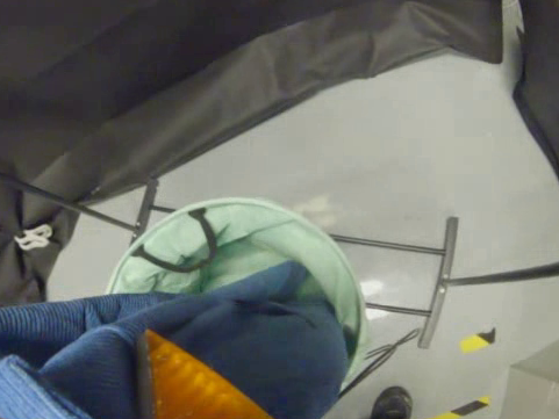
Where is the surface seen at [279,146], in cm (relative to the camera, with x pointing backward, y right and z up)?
(-103.7, 0.5, 19.4)

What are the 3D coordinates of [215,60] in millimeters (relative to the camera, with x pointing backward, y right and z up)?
(-864, -135, 420)

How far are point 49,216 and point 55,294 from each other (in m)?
0.32

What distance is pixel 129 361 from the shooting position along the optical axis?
118 millimetres

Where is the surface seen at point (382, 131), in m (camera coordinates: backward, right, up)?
(-0.953, 0.288, 0.218)

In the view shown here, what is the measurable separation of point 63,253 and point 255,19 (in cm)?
102.5

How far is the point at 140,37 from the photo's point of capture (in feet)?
2.15

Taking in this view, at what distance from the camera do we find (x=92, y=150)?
39.12 inches

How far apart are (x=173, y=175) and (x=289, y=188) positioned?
0.38 m

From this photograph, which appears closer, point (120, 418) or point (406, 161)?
point (120, 418)

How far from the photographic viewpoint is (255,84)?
94.7 cm

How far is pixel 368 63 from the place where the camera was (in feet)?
3.16

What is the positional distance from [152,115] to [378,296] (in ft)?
2.59

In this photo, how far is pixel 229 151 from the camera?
3.560 ft

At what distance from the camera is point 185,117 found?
0.97 meters

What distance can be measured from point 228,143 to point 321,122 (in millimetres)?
287

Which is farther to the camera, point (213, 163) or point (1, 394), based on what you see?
point (213, 163)

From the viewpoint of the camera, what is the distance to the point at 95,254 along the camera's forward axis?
1069 mm

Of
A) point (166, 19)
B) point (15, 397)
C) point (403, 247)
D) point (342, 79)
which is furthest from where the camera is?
point (342, 79)

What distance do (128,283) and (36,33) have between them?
53.5 centimetres

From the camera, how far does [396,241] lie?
0.88 metres

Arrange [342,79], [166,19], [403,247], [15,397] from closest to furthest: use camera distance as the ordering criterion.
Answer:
1. [15,397]
2. [166,19]
3. [403,247]
4. [342,79]
